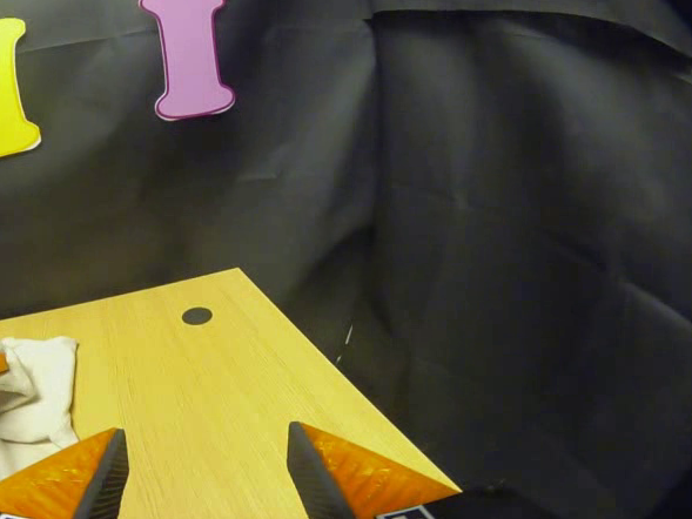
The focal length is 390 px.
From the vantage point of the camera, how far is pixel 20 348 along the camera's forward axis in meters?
0.434

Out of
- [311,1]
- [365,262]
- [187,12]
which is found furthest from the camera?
[365,262]

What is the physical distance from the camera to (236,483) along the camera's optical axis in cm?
33.3

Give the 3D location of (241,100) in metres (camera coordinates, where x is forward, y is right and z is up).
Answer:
(0.667, -0.183, 0.360)

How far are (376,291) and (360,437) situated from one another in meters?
0.544

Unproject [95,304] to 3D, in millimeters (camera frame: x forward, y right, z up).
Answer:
(609, -479, -104)

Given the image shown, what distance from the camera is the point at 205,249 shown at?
750 mm

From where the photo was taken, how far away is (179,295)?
2.232 feet

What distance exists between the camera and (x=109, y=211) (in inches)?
23.15

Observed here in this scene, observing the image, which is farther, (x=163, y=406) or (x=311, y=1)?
(x=311, y=1)

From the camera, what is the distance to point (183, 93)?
1.937ft

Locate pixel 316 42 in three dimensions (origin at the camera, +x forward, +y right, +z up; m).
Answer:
(0.701, -0.017, 0.528)

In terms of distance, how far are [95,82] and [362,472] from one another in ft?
2.325

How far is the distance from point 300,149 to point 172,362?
55.0 centimetres

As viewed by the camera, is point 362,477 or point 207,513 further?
point 207,513

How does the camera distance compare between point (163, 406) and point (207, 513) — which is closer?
point (207, 513)

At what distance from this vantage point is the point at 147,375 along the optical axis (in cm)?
46.6

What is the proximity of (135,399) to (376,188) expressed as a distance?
0.694 metres

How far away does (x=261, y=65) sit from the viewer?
661 millimetres

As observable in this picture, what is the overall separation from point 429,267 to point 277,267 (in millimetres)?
343

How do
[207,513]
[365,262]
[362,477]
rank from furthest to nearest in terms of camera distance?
[365,262]
[207,513]
[362,477]

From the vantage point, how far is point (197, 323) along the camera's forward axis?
601 mm

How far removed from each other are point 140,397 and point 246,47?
73.8 cm
